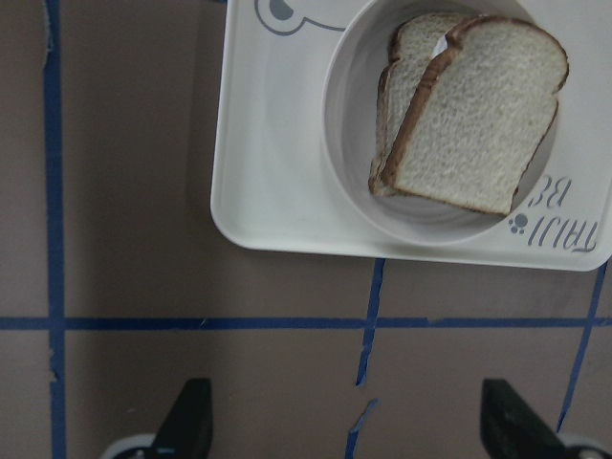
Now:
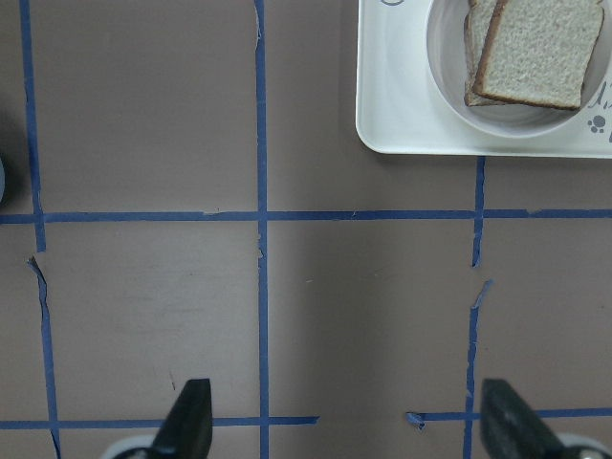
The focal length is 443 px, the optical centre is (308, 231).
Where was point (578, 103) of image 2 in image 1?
[507, 210]
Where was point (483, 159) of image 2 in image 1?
[383, 259]
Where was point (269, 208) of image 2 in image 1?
[68, 314]
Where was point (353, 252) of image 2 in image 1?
[197, 374]
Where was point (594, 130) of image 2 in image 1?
[514, 230]
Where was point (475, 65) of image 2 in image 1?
[388, 144]
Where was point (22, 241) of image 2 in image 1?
out of view
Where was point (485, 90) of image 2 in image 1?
[398, 184]
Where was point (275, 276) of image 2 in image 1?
[78, 406]
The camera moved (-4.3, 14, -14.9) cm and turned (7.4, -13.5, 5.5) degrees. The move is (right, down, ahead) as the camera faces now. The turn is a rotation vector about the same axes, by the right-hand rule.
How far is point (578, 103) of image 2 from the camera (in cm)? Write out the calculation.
Same point in image 1: (507, 210)
Lens distortion: small
Without the rotation = (507, 210) rotated by (-7.4, 13.5, -5.5) degrees = (649, 241)
Parallax in y = 241 - 103 = 138 px
Pixels from centre = 241 - 231 = 10 px
Depth = (focal length * move down - pixels from centre * move ahead) / parallax = (443 * 14 - 10 * (-14.9)) / 138 = (6202 - (-149)) / 138 = 6351 / 138 = 46.0 cm
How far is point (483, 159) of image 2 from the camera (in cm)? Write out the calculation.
Same point in image 1: (383, 259)
Lens distortion: small
Without the rotation = (383, 259) rotated by (-7.4, 13.5, -5.5) degrees = (505, 308)
Parallax in y = 308 - 159 = 149 px
Pixels from centre = 308 - 231 = 77 px
Depth = (focal length * move down - pixels from centre * move ahead) / parallax = (443 * 14 - 77 * (-14.9)) / 149 = (6202 - (-1147.3)) / 149 = 7349.3 / 149 = 49.3 cm
